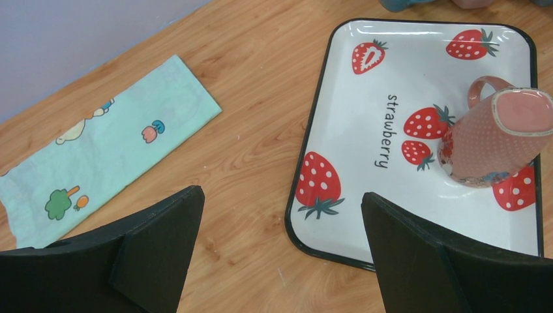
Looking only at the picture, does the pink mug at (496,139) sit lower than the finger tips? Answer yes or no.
No.
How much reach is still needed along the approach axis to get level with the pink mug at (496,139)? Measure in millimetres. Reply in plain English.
The approach-axis offset between the TCP and the pink mug at (496,139) is 96 millimetres.
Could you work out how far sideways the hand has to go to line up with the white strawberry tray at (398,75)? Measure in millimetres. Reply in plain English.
The side offset from the fingertips to the white strawberry tray at (398,75) works out to 161 millimetres right.
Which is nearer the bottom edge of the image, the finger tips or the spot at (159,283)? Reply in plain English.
The spot at (159,283) is nearer the bottom of the image than the finger tips.
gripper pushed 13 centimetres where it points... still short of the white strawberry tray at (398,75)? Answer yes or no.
yes
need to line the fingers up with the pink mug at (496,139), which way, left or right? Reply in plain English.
Compared with the jaws, the pink mug at (496,139) is off to the right.
